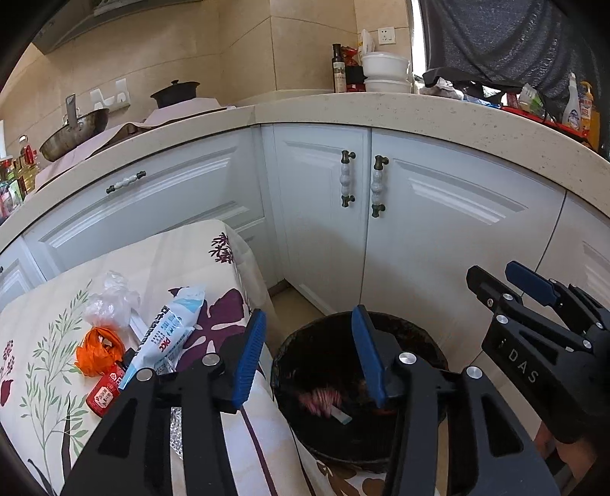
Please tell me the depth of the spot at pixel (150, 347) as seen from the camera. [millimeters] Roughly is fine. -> 122
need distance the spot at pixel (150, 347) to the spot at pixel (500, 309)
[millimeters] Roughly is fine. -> 213
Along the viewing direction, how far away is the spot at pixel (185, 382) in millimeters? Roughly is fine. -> 67
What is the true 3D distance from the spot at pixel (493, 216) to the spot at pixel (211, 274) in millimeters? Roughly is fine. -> 381
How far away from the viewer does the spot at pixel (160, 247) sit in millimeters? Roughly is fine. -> 300
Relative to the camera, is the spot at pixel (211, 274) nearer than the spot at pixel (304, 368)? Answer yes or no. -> yes
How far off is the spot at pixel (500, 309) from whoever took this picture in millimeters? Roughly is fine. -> 90
